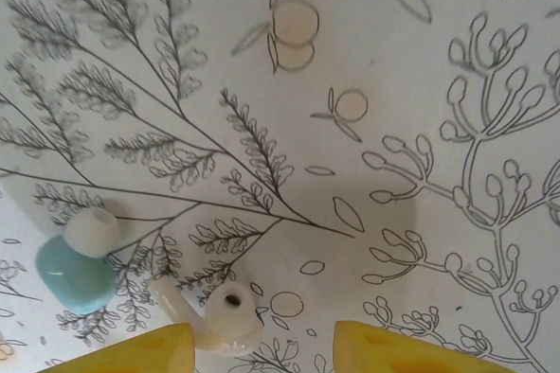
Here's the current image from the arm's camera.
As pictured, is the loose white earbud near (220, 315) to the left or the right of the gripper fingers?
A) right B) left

B) left

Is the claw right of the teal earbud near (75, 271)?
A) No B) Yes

B) Yes

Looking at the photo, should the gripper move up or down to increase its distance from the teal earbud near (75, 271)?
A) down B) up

A) down

